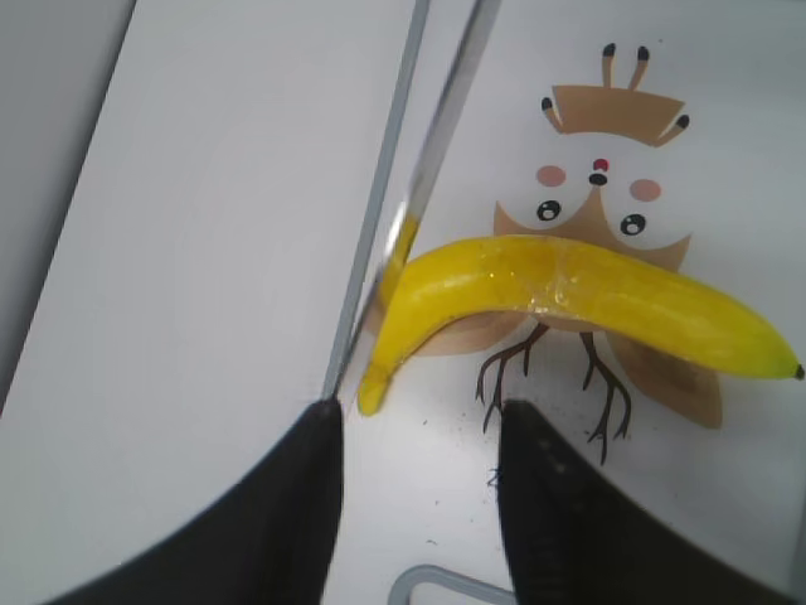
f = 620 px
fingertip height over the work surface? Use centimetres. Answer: I'd estimate 18.3 cm.
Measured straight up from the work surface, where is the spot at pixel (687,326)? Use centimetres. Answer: Its height is 3.1 cm.
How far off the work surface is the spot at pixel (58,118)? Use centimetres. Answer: It's 1.5 cm up.
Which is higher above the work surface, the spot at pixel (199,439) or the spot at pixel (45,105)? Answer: It's the spot at pixel (45,105).
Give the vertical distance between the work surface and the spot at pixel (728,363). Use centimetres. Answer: Its height is 2.6 cm.
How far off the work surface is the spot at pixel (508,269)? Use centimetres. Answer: Its height is 3.5 cm.
